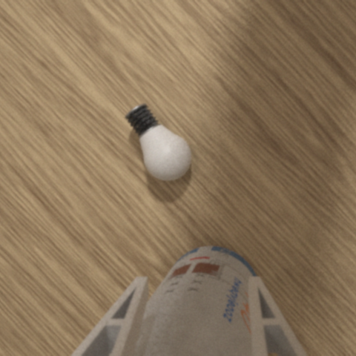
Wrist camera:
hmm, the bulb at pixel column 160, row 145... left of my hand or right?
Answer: Left
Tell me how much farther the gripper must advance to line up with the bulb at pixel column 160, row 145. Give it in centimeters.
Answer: Roughly 9.0 centimeters
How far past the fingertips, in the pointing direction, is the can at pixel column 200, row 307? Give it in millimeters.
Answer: Roughly 22 millimeters
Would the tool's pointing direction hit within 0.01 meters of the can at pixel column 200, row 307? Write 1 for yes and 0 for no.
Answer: 0
